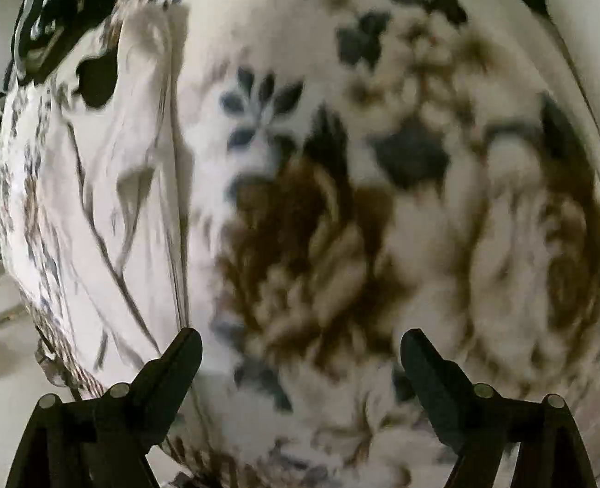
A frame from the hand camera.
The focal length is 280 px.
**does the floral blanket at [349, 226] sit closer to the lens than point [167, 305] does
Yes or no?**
Yes

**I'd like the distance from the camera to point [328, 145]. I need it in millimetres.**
181

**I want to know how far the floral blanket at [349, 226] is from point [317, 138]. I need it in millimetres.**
63

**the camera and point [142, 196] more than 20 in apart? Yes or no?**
No

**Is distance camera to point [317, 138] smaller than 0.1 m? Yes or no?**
No

